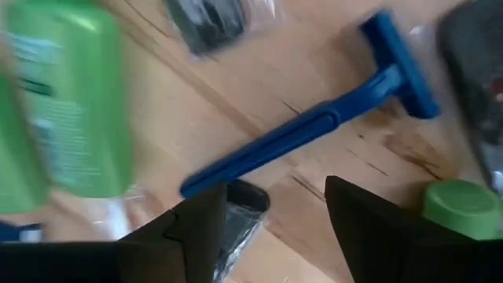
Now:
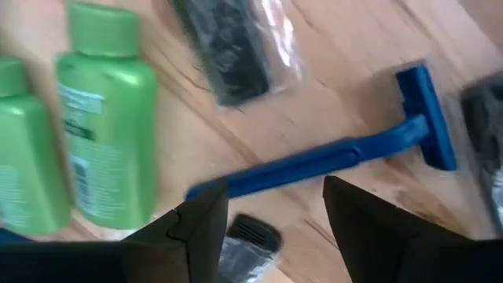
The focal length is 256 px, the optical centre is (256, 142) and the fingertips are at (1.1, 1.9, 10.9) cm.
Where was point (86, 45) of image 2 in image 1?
out of view
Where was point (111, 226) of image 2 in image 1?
[88, 195]
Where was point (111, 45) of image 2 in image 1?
out of view
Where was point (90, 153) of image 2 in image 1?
[51, 112]
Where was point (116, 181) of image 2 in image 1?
[85, 142]
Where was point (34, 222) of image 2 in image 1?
[6, 199]
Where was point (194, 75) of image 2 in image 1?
[161, 23]
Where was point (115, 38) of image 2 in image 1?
out of view
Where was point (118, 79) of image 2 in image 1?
[70, 20]
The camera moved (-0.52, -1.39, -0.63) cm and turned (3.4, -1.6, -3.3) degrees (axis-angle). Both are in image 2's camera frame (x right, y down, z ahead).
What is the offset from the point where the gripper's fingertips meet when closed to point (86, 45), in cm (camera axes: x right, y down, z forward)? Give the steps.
Match in image 1: out of view, so can't triangulate
Depth by eye ≈ 9.1 cm
Right of the camera ≈ -6.2 cm
Down from the camera ≈ -3.5 cm
Offset = (right, down, depth) − fingertips = (-6.2, -3.5, 9.1) − (1.1, 1.9, 10.9) = (-7.3, -5.4, -1.8) cm
Between the fingers? no
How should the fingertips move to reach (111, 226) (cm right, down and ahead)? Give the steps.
Match in image 1: (88, 195)
Lens distortion: small
With the camera's turn undone = (88, 195) rotated by (-3.4, 1.6, 3.3) degrees = (93, 200)
Parallax in y = 200 − 226 = -26 px
Pixels from centre = 200 − 142 = 58 px
Depth = (focal length × move down − pixels from centre × move ahead) / parallax = (256 × (-1.39) − 58 × (-0.63)) / (-26) = (-355.84 − (-36.54)) / (-26) = -319.3 / (-26) = 12.3 cm
Right of the camera = (x − centre x) × depth / focal length = (111 − 256) × 12.3 / 256 = -7.0 cm
Down from the camera = (y − centre y) × depth / focal length = (226 − 142) × 12.3 / 256 = 4.0 cm
Offset = (right, down, depth) − fingertips = (-7.0, 4.0, 12.3) − (1.1, 1.9, 10.9) = (-8.1, 2.1, 1.4) cm
Between the fingers? no
